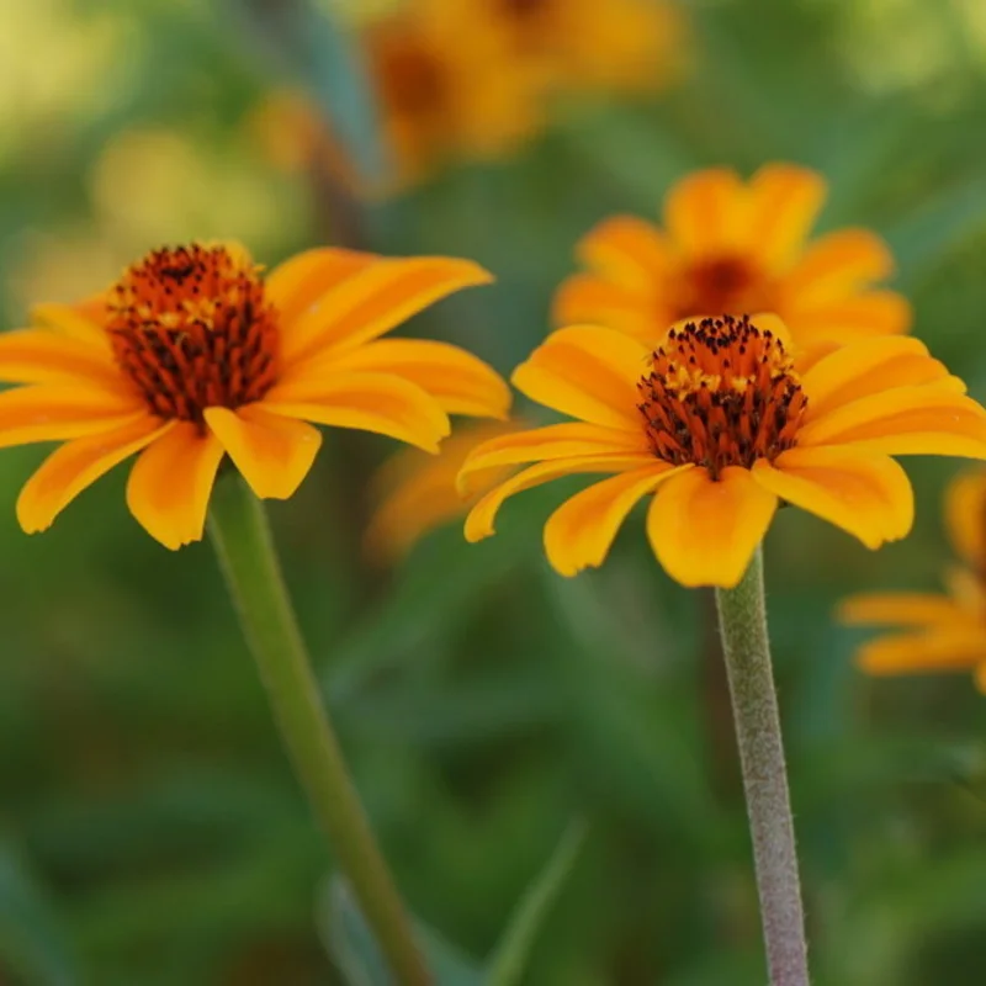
1. Looking at the orange-red disc floret located at [194, 330], how wide is it?
About 0.5 in.
